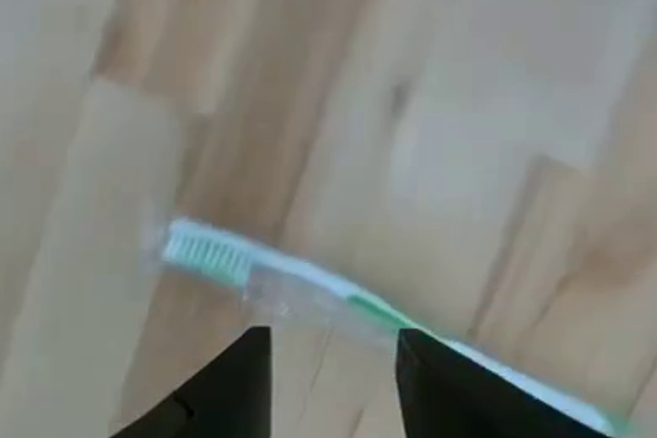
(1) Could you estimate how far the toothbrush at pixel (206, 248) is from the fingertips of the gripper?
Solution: It measures 9.2 cm.
